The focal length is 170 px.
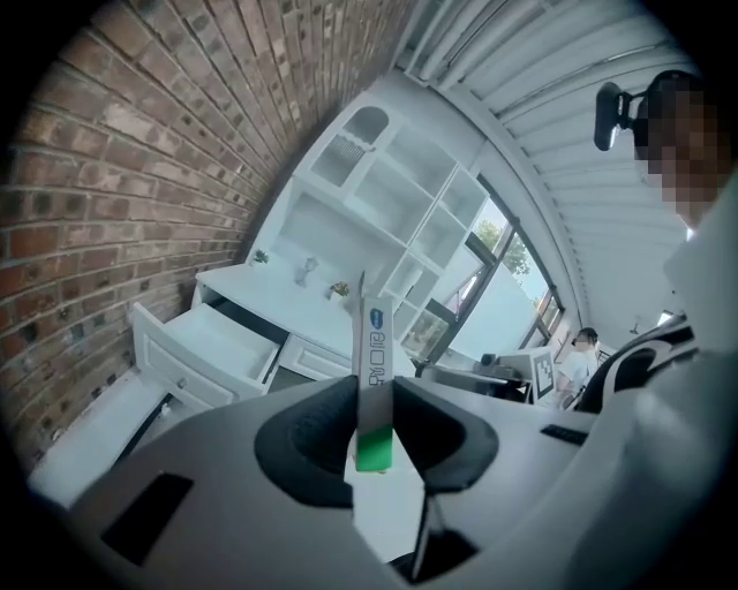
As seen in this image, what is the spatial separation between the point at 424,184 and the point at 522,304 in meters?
2.394

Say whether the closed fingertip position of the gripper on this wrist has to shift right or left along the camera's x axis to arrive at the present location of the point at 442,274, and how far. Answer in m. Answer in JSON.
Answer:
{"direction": "right", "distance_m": 0.416}

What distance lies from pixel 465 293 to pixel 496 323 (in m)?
0.790

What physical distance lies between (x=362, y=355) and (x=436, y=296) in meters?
1.833

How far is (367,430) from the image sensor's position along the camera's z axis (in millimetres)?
86

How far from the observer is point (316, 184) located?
2.414ft

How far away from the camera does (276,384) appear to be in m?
0.544

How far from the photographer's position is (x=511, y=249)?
184.6 centimetres

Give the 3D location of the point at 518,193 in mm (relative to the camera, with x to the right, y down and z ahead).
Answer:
(1597, -1109, 1392)

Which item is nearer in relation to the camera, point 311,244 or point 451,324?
point 311,244

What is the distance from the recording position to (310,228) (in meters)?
1.050

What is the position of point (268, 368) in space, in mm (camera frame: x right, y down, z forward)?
(-347, 248, 510)

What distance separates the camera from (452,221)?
0.953 m

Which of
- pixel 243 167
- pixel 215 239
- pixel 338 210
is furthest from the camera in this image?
pixel 338 210

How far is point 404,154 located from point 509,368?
51.93 inches

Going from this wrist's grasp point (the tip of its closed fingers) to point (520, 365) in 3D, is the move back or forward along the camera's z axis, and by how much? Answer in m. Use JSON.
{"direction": "forward", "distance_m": 0.057}

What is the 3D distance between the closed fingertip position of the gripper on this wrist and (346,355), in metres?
0.539

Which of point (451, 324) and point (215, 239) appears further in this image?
point (451, 324)

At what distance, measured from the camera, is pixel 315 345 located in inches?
22.72

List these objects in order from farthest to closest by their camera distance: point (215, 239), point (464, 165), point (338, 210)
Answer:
point (464, 165)
point (338, 210)
point (215, 239)

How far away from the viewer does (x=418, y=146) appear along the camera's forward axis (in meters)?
0.884

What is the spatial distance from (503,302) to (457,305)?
0.795 meters

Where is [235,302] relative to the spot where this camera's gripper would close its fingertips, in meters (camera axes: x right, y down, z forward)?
(-0.453, -0.028, 0.377)

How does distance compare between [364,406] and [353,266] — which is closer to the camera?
[364,406]

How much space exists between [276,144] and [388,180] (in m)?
0.639

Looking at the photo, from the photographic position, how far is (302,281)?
39.92 inches

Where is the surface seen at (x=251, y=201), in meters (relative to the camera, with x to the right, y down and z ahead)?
(-0.607, -0.478, 0.720)
